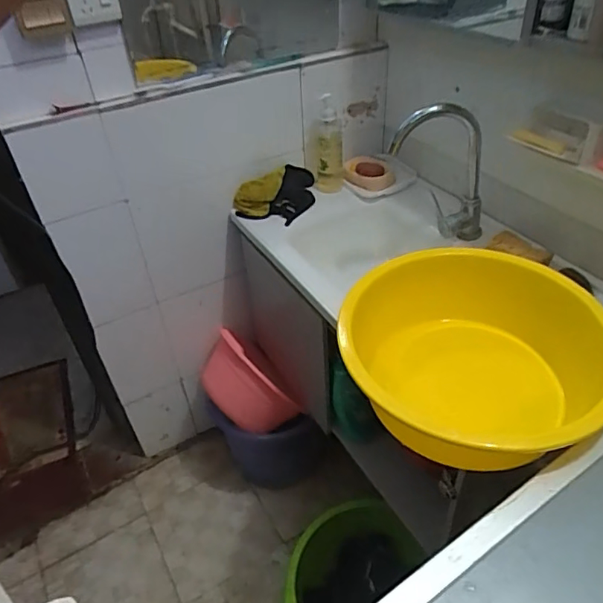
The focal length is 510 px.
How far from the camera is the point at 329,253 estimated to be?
1181mm

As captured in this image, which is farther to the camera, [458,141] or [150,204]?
[150,204]

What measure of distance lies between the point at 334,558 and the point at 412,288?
0.77 m

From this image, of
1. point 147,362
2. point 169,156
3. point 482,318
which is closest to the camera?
point 482,318

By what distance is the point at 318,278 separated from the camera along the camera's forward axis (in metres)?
1.19

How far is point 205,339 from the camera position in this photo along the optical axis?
54.39 inches

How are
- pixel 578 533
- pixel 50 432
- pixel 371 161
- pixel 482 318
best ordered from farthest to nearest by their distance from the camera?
pixel 50 432, pixel 371 161, pixel 482 318, pixel 578 533

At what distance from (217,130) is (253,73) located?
14.8 cm

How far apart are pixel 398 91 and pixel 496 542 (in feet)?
3.07

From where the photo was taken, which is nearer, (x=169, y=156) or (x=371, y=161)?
(x=169, y=156)

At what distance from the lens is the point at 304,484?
1461 millimetres

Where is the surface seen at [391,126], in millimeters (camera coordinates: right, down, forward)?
(211, -413, 1207)

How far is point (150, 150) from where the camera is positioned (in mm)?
1101

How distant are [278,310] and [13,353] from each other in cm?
118.2

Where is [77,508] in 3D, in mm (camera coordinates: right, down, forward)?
(-647, 597, 1482)

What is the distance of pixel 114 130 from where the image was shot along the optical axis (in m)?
1.05

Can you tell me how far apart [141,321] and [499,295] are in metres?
0.89

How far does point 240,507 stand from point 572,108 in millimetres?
1249

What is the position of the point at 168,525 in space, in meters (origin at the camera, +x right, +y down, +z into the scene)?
(-0.370, 0.623, 1.427)

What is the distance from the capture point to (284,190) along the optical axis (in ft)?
3.82

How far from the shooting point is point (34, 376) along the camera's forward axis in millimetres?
1825

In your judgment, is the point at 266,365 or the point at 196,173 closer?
the point at 196,173

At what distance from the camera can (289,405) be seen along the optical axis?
1249 millimetres
